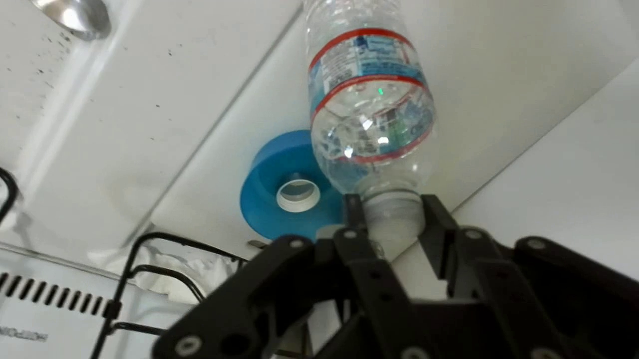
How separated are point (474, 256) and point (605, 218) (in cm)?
33.5

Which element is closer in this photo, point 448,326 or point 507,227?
point 448,326

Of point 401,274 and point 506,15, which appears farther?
point 401,274

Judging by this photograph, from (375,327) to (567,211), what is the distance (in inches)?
15.50

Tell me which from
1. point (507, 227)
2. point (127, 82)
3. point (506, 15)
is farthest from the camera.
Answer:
point (507, 227)

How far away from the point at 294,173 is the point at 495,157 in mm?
246

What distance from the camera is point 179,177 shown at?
1.175ft

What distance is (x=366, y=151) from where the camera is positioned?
16.1cm

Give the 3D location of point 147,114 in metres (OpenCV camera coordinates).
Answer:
(-0.150, -0.057, 0.316)

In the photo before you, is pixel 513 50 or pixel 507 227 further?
pixel 507 227

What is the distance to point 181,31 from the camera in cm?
28.3

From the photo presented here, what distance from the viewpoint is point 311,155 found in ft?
1.109

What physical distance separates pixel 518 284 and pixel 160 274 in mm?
392

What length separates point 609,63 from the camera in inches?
15.21

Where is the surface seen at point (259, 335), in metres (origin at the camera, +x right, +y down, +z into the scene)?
(-0.016, 0.040, 0.094)

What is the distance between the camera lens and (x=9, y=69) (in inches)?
11.46

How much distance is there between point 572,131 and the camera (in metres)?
0.411

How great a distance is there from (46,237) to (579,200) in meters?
0.546

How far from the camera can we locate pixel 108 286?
40.4cm

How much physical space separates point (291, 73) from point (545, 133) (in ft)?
1.031

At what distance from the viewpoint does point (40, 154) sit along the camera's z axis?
0.329 meters

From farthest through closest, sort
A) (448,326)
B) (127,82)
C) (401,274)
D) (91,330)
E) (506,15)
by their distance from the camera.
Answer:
(401,274)
(91,330)
(506,15)
(127,82)
(448,326)

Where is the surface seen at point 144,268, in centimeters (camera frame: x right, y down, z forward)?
(-18.1, 8.9, 37.2)
